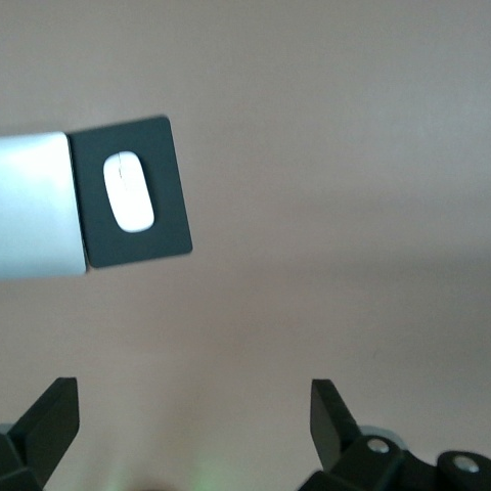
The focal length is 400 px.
gripper opening for the white mouse ... 5.9 cm
camera-to-white mouse distance ... 57.6 cm
the white mouse end-to-end length ... 11.9 cm
